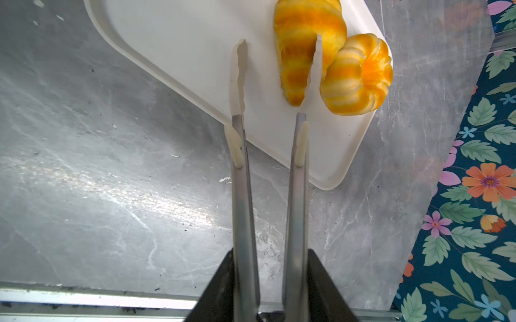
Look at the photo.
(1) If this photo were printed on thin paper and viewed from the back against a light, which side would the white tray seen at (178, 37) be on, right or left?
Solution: Right.
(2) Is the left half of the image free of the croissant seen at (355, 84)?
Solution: Yes.
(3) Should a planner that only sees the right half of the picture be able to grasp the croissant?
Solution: Yes.
